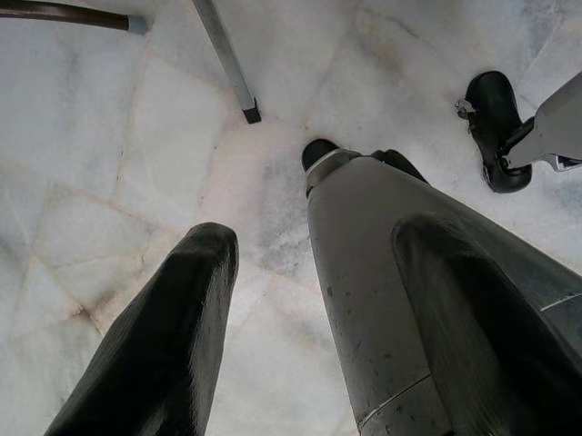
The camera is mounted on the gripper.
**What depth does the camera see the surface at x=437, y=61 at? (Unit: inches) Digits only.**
22.1

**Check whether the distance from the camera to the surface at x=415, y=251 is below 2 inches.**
no

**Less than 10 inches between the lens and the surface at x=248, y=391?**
no

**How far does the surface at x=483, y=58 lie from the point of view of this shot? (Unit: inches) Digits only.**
22.0

